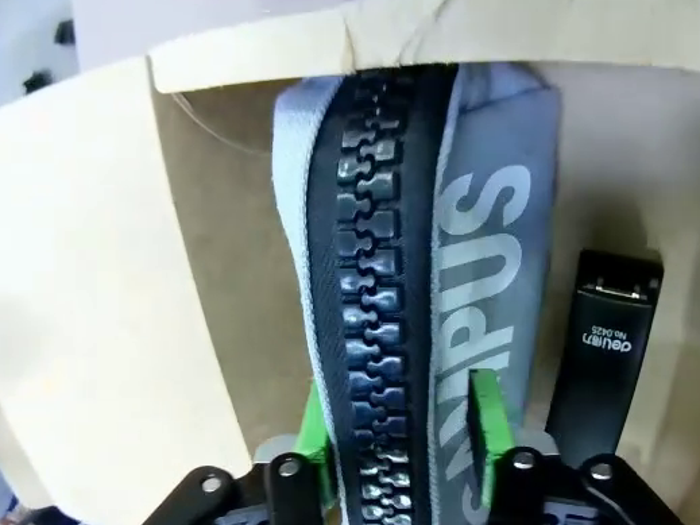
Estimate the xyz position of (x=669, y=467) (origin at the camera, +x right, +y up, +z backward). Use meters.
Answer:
(0.147, -0.094, -0.178)

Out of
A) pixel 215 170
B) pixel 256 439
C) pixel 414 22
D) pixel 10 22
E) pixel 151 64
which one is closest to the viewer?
pixel 414 22

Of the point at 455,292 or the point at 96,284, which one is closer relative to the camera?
the point at 455,292

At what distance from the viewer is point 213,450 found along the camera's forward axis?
19.3cm

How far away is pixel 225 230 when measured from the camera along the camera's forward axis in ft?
0.573

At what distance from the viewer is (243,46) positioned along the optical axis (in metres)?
0.113

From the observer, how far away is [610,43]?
0.070 meters

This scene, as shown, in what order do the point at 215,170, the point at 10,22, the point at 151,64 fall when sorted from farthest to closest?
the point at 10,22
the point at 215,170
the point at 151,64

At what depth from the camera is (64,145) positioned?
155mm

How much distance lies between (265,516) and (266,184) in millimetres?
125

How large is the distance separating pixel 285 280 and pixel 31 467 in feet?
0.704

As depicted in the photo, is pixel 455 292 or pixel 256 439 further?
pixel 256 439

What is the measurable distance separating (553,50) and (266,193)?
131mm

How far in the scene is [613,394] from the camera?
145 millimetres

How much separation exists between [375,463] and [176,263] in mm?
95

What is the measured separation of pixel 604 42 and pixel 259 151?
0.444 ft

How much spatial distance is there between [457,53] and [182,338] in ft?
0.456

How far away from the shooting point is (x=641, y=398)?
17.7cm

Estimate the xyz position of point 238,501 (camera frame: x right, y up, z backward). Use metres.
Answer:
(-0.025, -0.052, -0.098)

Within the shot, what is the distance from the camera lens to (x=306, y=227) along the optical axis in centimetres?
10.8

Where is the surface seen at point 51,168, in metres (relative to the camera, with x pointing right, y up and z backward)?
(-0.114, 0.037, -0.161)

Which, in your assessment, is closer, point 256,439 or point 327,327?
point 327,327

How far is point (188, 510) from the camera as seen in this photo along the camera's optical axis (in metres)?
0.092
